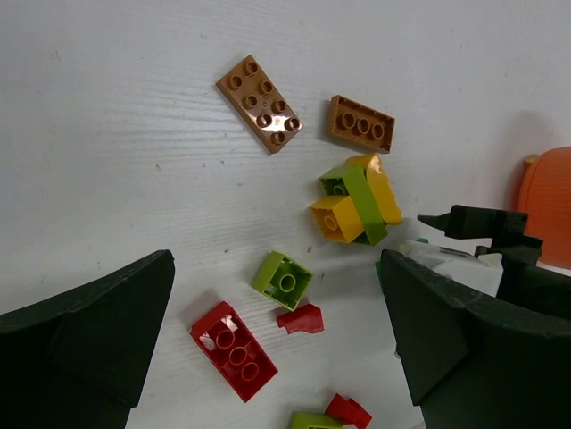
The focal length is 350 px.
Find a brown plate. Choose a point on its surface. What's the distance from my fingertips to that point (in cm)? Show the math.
Where the fingertips would meet: pixel (274, 257), depth ≈ 14.9 cm
Brown plate: pixel (259, 103), depth ≈ 24.6 cm
Forward = object depth - fingertip depth = 24.6 - 14.9 = 9.7 cm
Right of the fingertips ≈ -1.5 cm
Down from the fingertips ≈ -9.8 cm
Total distance = √(forward² + right² + down²) = √(9.7² + (-1.5)² + (-9.8)²) = 13.9 cm
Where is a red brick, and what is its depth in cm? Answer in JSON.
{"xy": [234, 350], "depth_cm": 24.0}
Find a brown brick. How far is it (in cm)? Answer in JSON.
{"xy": [360, 123], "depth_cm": 29.5}
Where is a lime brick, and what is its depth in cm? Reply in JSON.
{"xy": [282, 280], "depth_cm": 26.0}
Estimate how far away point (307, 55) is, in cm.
27.3
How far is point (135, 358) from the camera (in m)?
0.115
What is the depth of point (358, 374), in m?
0.320
